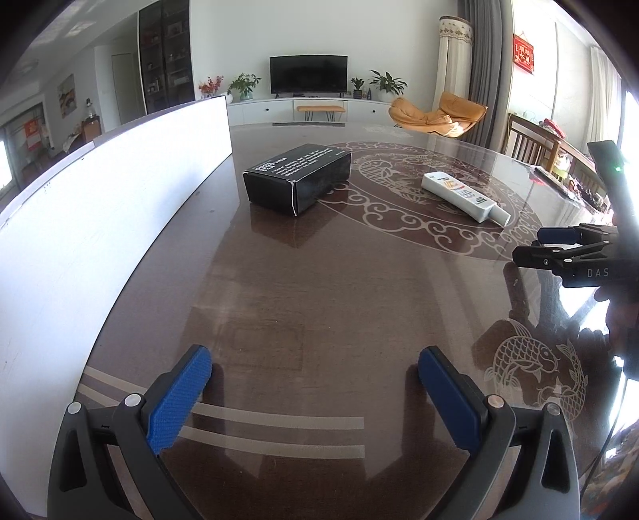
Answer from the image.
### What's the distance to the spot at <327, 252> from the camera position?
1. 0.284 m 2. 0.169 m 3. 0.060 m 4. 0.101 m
2.

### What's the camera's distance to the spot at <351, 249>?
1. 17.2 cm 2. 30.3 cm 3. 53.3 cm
1.

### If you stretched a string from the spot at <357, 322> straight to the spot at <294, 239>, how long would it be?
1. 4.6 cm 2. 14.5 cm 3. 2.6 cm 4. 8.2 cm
4.

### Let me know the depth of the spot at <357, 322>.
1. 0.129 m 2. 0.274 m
1.

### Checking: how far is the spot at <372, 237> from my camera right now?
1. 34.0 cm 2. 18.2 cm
2.

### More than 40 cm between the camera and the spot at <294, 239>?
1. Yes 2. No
2.

